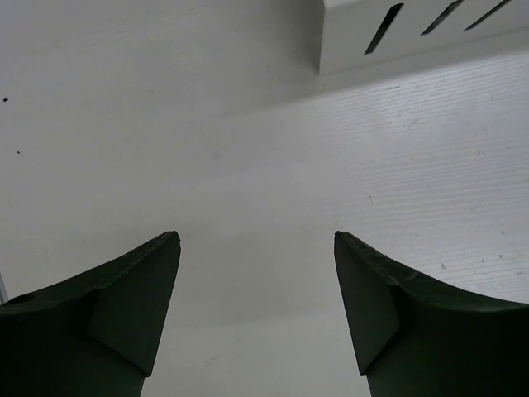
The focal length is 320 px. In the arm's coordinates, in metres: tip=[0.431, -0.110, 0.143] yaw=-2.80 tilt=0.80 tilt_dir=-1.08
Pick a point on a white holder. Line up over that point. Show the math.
White holder: pixel (413, 33)
Spot straight below the gripper: (281, 207)
Offset right in the picture ≈ 0.083 m
Offset up in the picture ≈ 0.109 m
Picture right, in the arm's axes = (cos(yaw), sin(yaw)) = (cos(-2.80), sin(-2.80)) = (-0.942, -0.335)
Picture up, in the arm's axes = (-sin(yaw), cos(yaw)) = (0.335, -0.942)
Move = offset right × picture right + offset up × picture up = 0.083 × (-0.942, -0.335) + 0.109 × (0.335, -0.942) = (-0.042, -0.130) m
Target = tip + move = (0.431, -0.110) + (-0.042, -0.130) = (0.389, -0.240) m
Distance to move = √((-0.042)² + (-0.130)²) = 0.137 m
Lined up before moving (within 0.02 m)? 0.137 ≥ 0.02, so no
